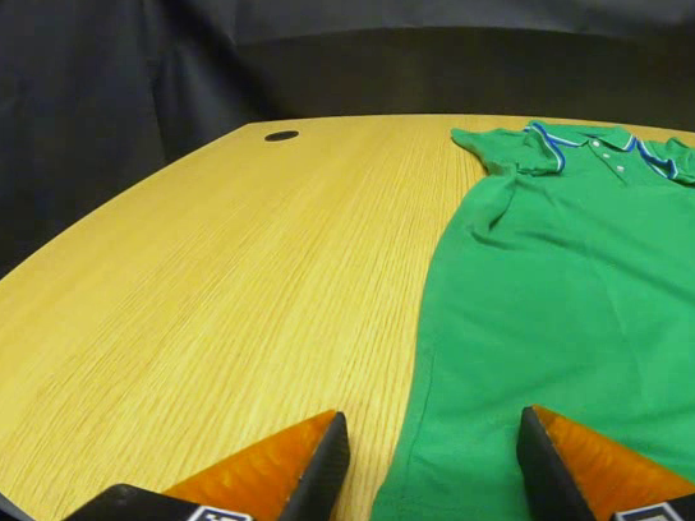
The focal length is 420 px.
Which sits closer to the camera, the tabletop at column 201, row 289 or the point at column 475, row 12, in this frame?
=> The tabletop at column 201, row 289
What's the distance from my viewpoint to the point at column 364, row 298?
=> 23.0 cm
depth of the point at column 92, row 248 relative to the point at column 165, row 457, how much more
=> 19.8 cm
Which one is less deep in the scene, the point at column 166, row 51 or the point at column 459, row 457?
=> The point at column 459, row 457
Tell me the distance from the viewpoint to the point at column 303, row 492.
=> 9.6 cm
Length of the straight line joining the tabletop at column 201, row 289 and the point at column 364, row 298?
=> 11.3 cm
